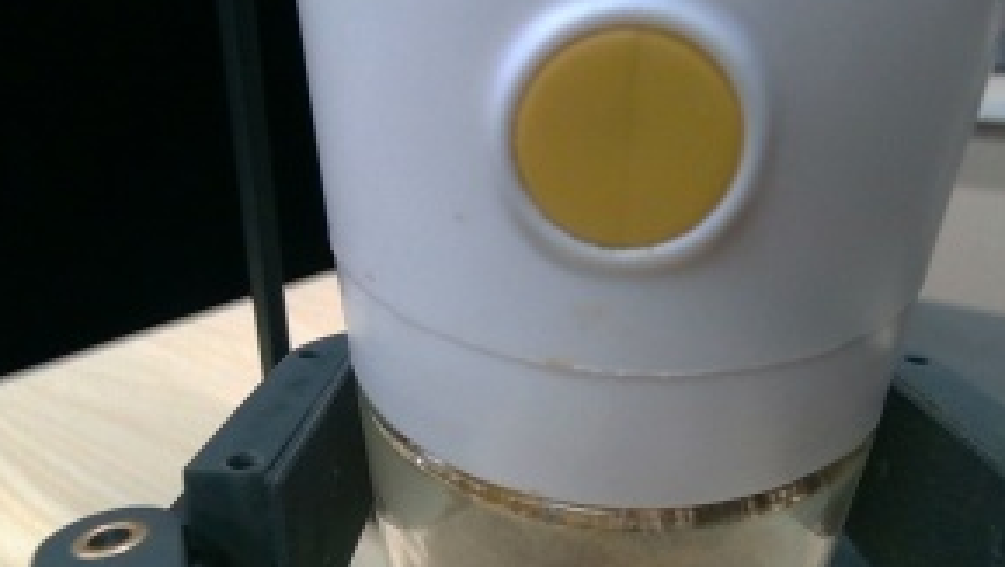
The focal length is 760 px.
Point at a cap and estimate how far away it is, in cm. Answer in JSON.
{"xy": [631, 175], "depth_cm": 5.1}
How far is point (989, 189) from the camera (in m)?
1.120
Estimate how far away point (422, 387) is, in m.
0.066
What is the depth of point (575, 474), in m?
0.063
